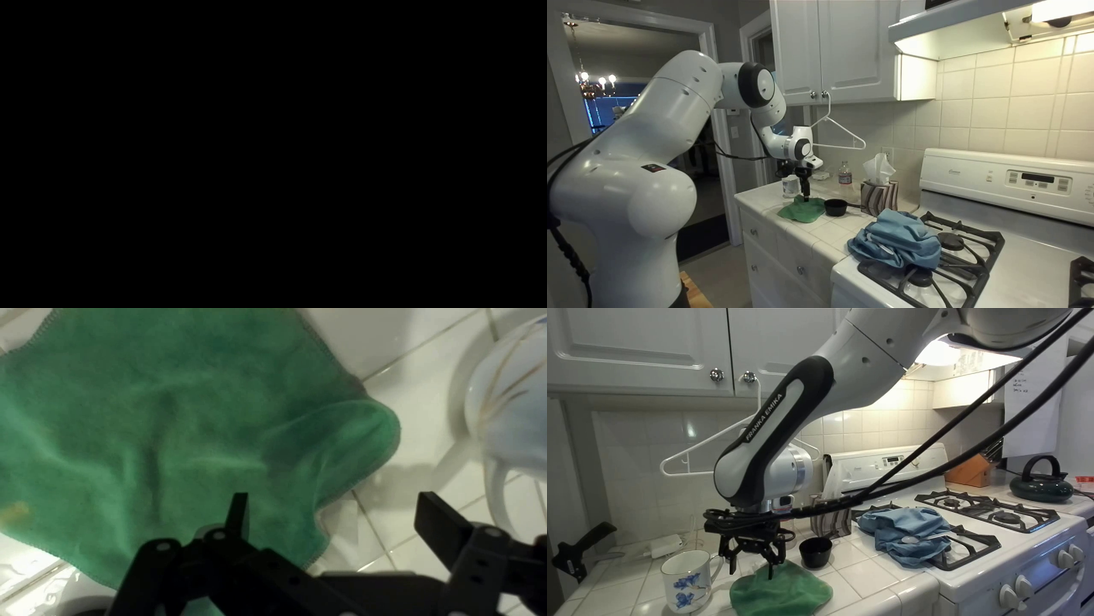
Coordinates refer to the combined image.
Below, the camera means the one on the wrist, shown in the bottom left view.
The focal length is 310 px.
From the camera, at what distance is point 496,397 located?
151 mm

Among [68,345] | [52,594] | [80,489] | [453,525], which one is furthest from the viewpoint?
[52,594]

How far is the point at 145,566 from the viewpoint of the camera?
98 millimetres

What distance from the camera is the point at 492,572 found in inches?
3.45

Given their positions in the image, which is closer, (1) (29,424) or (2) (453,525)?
(2) (453,525)

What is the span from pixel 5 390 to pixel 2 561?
10.6cm

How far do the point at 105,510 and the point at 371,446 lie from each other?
0.154m

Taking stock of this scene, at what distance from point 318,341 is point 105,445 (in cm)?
12.6

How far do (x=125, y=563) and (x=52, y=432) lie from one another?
86 mm

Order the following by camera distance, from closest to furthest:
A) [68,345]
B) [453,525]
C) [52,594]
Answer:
[453,525]
[68,345]
[52,594]

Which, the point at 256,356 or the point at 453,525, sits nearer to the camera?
the point at 453,525

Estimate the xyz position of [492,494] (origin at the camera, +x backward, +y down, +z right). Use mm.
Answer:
(-160, 16, 110)

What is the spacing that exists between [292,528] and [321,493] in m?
0.030

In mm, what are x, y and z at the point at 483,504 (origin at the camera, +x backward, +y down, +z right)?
(-220, 29, 146)

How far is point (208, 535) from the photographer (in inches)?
4.50

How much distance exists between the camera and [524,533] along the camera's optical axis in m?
0.234

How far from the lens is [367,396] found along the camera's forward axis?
0.605 feet

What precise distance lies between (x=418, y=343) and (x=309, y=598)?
6.34 inches

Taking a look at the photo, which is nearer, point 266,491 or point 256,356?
point 256,356

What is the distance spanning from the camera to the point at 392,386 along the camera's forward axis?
7.27 inches

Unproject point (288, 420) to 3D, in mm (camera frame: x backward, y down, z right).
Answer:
(-181, -25, 7)

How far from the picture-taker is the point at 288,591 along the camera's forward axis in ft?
0.267

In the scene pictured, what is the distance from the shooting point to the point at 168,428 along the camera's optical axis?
0.557 ft
